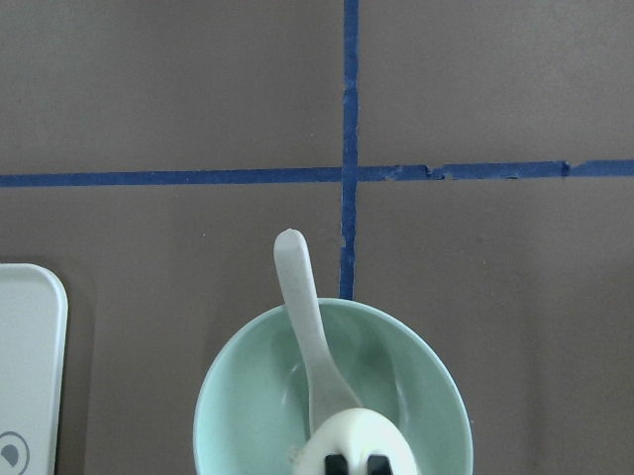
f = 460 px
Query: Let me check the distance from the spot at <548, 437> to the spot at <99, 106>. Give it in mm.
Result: 372 millimetres
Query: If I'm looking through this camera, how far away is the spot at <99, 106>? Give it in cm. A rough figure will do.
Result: 35 centimetres
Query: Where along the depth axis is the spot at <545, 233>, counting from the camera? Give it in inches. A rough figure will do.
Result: 10 inches
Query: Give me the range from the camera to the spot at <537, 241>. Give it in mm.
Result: 266 millimetres
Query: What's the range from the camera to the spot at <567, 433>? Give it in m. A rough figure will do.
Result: 0.25 metres
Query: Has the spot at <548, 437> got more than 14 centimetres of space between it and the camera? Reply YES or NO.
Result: YES
